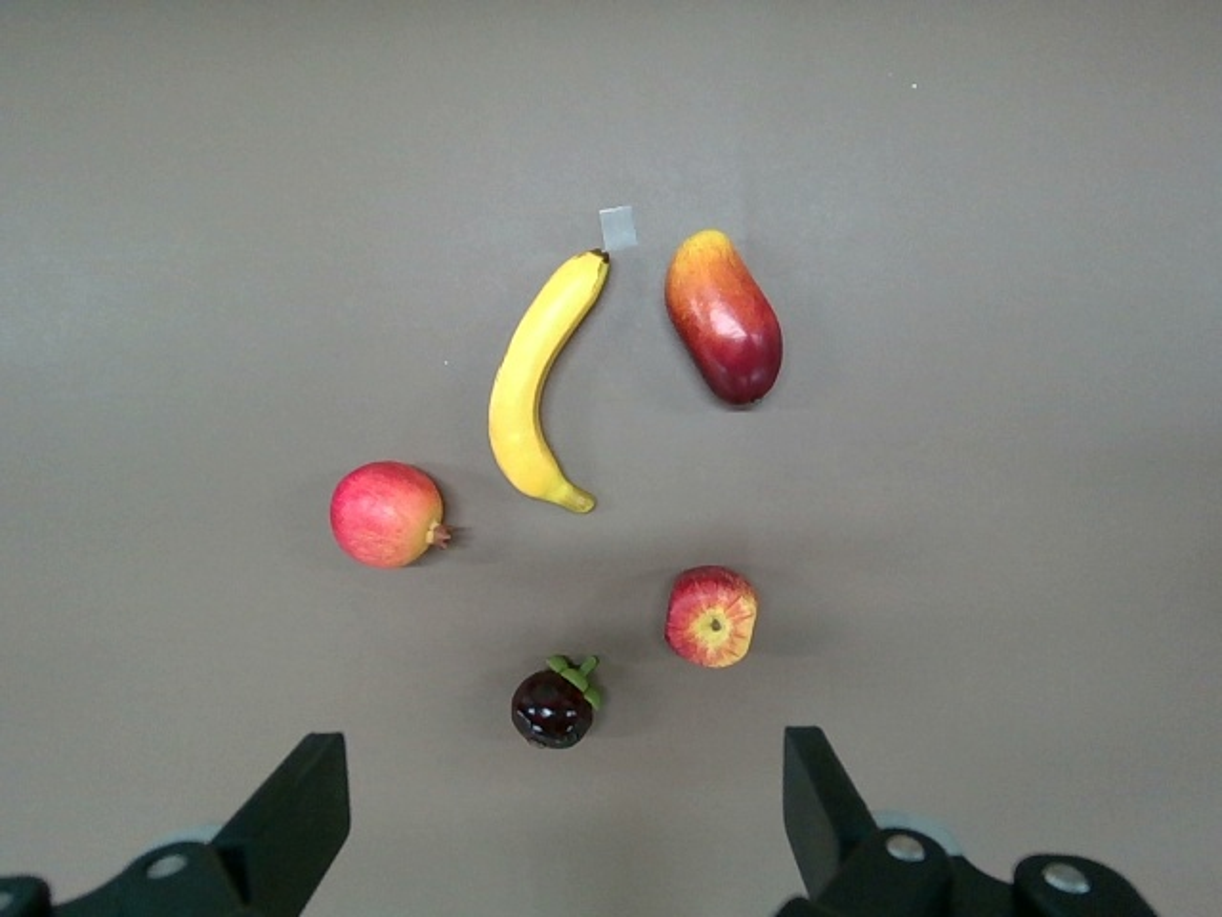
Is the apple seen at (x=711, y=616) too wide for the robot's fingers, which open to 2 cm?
Yes.

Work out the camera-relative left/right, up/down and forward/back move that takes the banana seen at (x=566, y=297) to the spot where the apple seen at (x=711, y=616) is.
Right by 10.0 cm, down by 22.0 cm, back by 1.1 cm.

